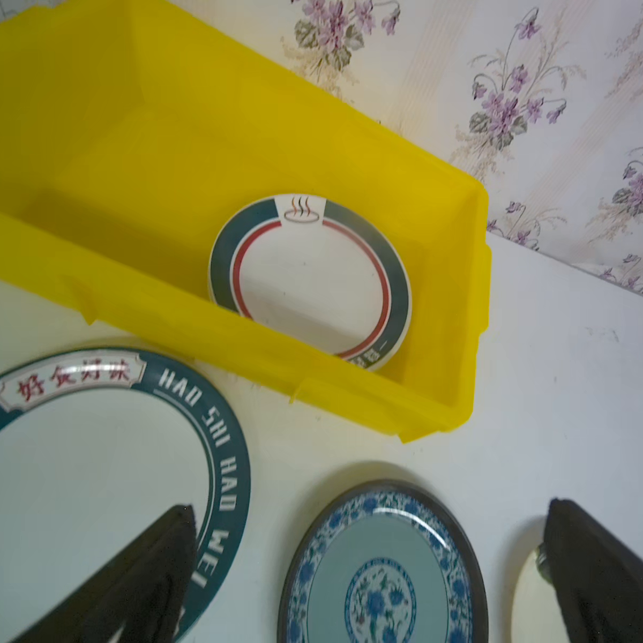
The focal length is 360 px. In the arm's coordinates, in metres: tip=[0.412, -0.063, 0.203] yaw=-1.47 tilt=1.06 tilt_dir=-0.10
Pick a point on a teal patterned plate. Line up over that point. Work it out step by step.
Teal patterned plate: at (382, 581)
Spot straight below the gripper: (272, 546)
Gap right in the image ~ 0.079 m
Gap up in the image ~ -0.020 m
Image right, in the arm's axes = (cos(yaw), sin(yaw)) = (cos(-1.47), sin(-1.47)) = (0.101, -0.995)
Image up, in the arm's axes = (-sin(yaw), cos(yaw)) = (0.995, 0.101)
Move = gap right * image right + gap up * image up = 0.079 * (0.101, -0.995) + (-0.020) * (0.995, 0.101) = (-0.012, -0.081) m
Goal = tip + move = (0.412, -0.063) + (-0.012, -0.081) = (0.400, -0.144) m
Distance to move = sqrt((-0.012)**2 + (-0.081)**2) = 0.082 m
Lined up to begin with (within 0.02 m)? 0.082 >= 0.02, so no
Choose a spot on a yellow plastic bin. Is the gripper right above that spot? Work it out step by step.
Yellow plastic bin: at (68, 159)
Spot straight below the gripper: (272, 546)
Gap right in the image ~ -0.208 m
Gap up in the image ~ 0.260 m
Image right, in the arm's axes = (cos(yaw), sin(yaw)) = (cos(-1.47), sin(-1.47)) = (0.101, -0.995)
Image up, in the arm's axes = (-sin(yaw), cos(yaw)) = (0.995, 0.101)
Move = gap right * image right + gap up * image up = -0.208 * (0.101, -0.995) + 0.260 * (0.995, 0.101) = (0.238, 0.233) m
Goal = tip + move = (0.412, -0.063) + (0.238, 0.233) = (0.650, 0.170) m
Distance to move = sqrt(0.238**2 + 0.233**2) = 0.333 m
Lined up (within 0.02 m)? 0.333 >= 0.02, so no
